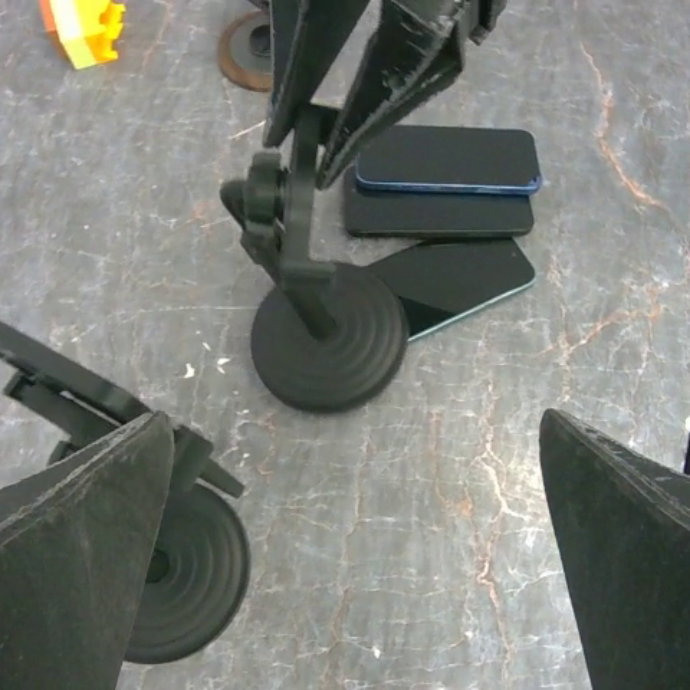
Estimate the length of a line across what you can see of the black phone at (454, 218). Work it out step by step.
Real span ≈ 14.7 cm
Opposite edges: (342, 201), (530, 230)
Span in the image = √((530 - 342)² + (230 - 201)²) = 190 px
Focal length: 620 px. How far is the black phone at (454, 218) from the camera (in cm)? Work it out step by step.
Depth = focal length · real span / span in the image = 620 · 14.7 / 190 = 48.0 cm
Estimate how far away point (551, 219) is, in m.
0.498
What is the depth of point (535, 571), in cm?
40.2
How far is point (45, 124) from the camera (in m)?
0.532
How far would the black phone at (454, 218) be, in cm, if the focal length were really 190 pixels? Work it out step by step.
Depth = focal length · real span / span in the image = 190 · 14.7 / 190 = 14.7 cm
